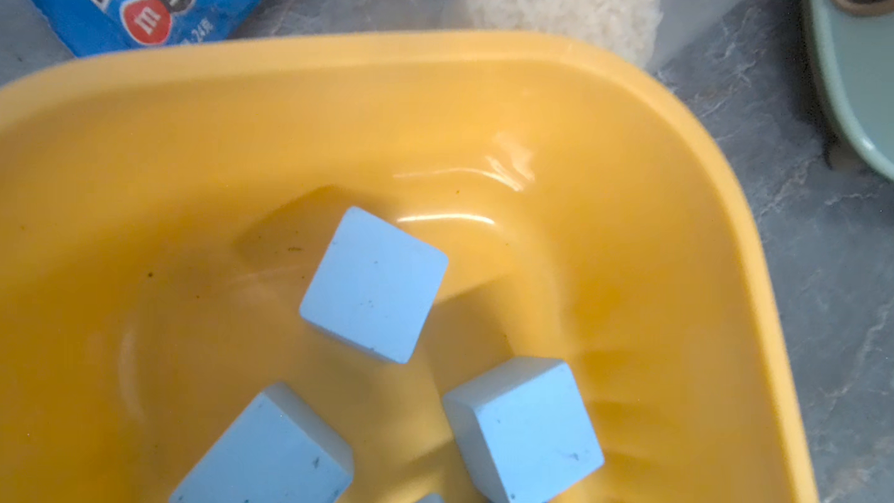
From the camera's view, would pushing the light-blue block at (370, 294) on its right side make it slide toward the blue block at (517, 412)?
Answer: no
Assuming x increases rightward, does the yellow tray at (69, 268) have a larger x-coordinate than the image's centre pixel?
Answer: no
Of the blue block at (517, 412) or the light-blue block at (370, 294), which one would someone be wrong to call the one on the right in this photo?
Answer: the light-blue block
